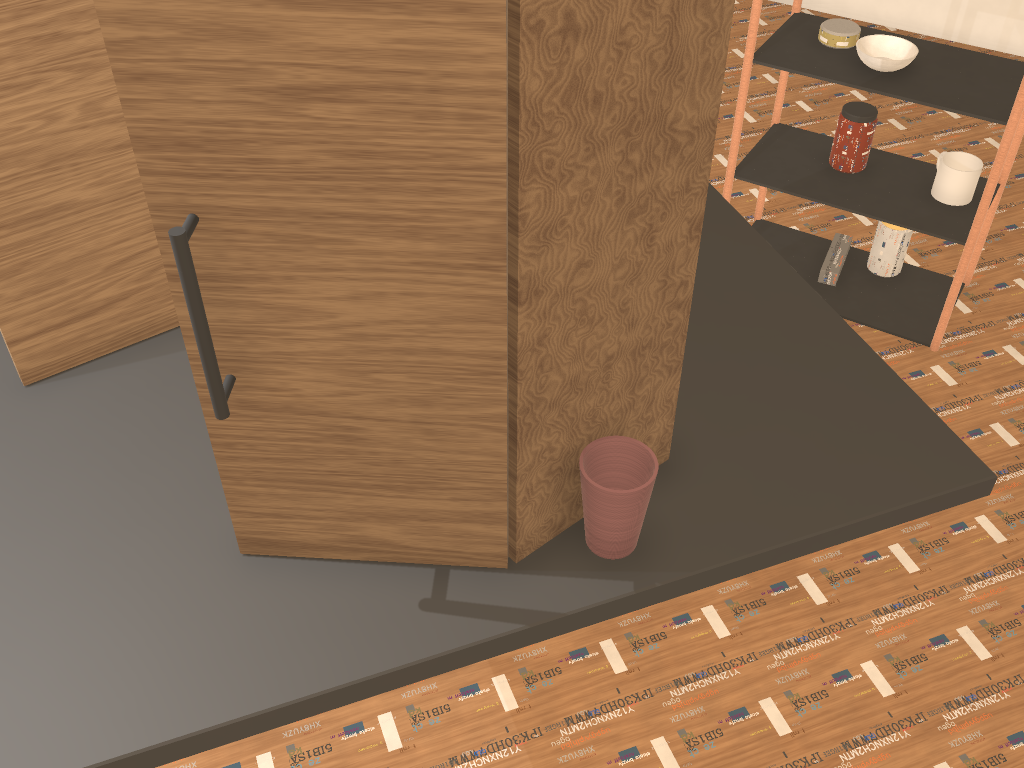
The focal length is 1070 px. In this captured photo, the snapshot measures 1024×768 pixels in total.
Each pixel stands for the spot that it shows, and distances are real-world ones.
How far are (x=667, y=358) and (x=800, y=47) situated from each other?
1602mm

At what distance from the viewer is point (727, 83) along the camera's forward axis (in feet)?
11.142

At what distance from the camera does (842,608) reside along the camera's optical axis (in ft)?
6.213

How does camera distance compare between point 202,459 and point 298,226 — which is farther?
point 202,459

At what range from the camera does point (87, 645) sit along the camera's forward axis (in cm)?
88.5

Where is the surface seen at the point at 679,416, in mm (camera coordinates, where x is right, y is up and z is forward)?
(171, -33, 1090)

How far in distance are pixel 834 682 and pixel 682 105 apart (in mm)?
1305

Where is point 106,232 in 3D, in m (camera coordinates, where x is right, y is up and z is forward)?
(-0.410, 0.153, 1.077)

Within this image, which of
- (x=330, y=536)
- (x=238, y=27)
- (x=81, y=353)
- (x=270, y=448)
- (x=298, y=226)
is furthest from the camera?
(x=81, y=353)

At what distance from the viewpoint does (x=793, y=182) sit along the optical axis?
95.06 inches

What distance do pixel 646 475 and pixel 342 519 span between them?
26.5cm

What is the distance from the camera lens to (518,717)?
173.3 centimetres

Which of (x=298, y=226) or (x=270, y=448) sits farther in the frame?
(x=270, y=448)

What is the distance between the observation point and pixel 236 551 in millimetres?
959

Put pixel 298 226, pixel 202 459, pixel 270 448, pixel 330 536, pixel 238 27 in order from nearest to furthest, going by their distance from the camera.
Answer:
pixel 238 27, pixel 298 226, pixel 270 448, pixel 330 536, pixel 202 459

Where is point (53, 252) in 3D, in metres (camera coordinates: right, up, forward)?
(-0.454, 0.130, 1.055)

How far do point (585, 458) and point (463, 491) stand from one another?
11.3 cm

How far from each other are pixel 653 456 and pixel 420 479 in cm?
20.0

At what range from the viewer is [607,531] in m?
0.923

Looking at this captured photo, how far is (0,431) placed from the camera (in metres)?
1.073

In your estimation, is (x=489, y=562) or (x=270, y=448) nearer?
(x=270, y=448)

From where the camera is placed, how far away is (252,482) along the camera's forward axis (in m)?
0.888

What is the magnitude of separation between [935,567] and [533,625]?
1.311 m
